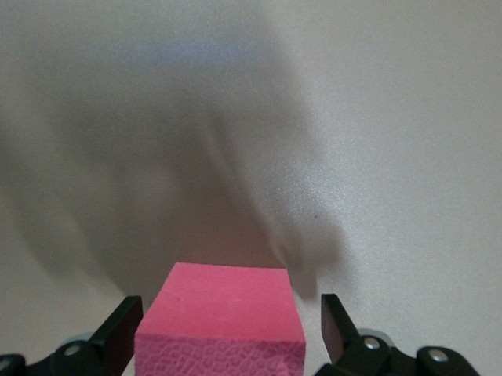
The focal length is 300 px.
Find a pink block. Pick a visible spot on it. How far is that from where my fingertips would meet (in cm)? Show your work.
Where the fingertips would meet: at (232, 299), depth ≈ 16.4 cm
Pink block: at (216, 320), depth ≈ 11.0 cm
Forward = object depth - fingertip depth = 11.0 - 16.4 = -5.4 cm
Right of the fingertips ≈ -0.2 cm
Down from the fingertips ≈ -1.2 cm
Distance = sqrt(forward^2 + right^2 + down^2) = sqrt((-5.4)^2 + (-0.2)^2 + (-1.2)^2) = 5.5 cm
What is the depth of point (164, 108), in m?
0.146
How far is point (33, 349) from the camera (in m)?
0.166
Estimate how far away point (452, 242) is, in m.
0.156
